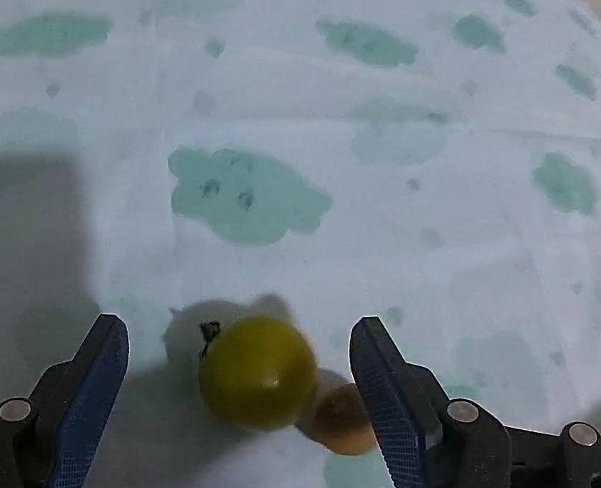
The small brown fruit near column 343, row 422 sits 128 millimetres from the camera.
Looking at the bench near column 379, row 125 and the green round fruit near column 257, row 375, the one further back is the bench.
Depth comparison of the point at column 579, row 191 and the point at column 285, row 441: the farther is the point at column 579, row 191.
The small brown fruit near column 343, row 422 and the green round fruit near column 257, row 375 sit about 34 millimetres from each other.
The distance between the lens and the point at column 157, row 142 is 176 millimetres.
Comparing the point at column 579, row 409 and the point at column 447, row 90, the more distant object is the point at column 447, row 90.
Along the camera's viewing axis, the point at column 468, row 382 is 166 millimetres out.
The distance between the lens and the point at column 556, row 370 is 181 millimetres.
